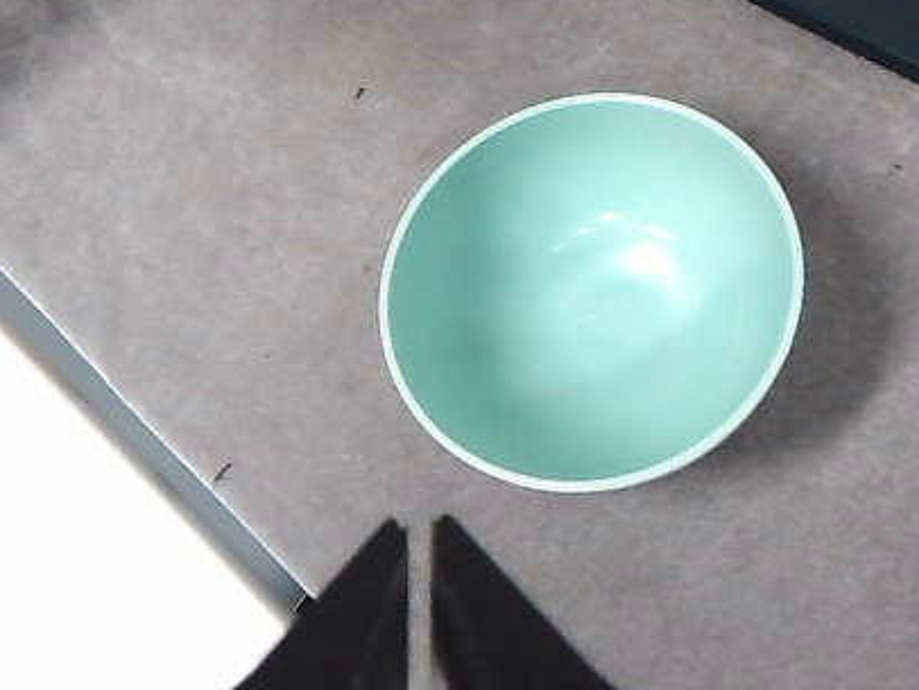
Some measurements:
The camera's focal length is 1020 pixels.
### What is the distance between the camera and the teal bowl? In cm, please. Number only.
34.3

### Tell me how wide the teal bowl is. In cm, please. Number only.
12.3

